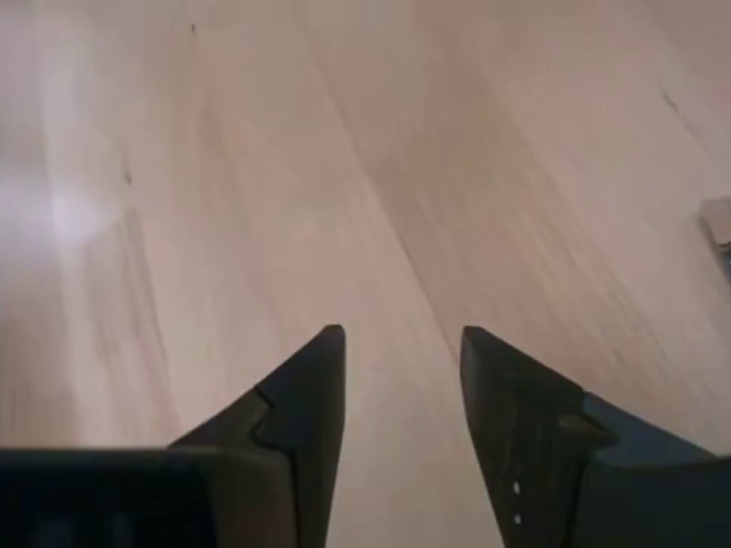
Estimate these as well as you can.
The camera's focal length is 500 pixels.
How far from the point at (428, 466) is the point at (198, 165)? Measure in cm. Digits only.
14.3

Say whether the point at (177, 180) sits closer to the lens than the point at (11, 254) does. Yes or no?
Yes

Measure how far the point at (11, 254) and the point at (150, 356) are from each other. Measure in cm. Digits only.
11.1

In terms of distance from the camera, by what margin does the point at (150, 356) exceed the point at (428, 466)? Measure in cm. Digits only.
4.8

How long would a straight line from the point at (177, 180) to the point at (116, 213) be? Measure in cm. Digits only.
3.4

